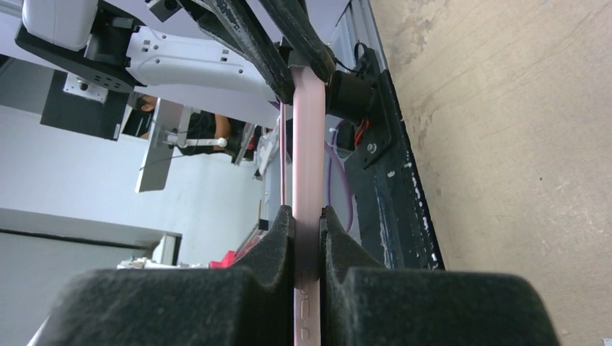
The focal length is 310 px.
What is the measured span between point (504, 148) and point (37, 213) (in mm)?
2959

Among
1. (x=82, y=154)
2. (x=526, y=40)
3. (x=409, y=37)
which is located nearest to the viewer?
(x=526, y=40)

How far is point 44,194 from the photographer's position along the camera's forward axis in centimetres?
231.9

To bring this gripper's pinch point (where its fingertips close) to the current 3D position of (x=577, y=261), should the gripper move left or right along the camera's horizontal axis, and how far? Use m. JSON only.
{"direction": "right", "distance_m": 0.167}

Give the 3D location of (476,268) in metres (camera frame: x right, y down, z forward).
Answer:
(0.135, 0.074, 0.256)

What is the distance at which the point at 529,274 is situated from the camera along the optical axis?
217mm

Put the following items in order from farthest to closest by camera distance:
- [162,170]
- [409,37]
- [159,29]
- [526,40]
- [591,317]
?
[162,170]
[159,29]
[409,37]
[526,40]
[591,317]

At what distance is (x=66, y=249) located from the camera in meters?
2.506

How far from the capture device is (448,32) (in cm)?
34.6

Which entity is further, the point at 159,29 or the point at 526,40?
the point at 159,29

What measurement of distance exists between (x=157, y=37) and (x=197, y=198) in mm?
2536

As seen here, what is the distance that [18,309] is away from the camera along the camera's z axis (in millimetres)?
2231

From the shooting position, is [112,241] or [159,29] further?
[112,241]

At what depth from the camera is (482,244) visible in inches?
10.07

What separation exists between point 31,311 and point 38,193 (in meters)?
0.853

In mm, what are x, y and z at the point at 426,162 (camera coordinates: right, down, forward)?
(123, -17, 338)

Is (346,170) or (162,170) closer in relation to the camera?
(346,170)

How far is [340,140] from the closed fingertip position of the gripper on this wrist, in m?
0.385

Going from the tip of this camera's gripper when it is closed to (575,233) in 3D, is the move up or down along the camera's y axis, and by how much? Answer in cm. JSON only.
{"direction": "down", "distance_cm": 2.0}

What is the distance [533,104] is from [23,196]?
9.998ft

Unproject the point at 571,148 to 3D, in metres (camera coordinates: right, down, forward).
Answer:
(0.175, -0.020, 0.209)

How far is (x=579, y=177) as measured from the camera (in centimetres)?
20.0

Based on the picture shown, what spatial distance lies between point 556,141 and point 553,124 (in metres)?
0.014

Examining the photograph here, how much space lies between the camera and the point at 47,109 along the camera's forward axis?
101.5 cm

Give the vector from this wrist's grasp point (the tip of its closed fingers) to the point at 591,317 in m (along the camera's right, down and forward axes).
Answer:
(0.165, 0.066, 0.031)

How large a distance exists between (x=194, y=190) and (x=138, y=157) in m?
0.553

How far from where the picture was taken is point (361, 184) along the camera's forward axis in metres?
0.439
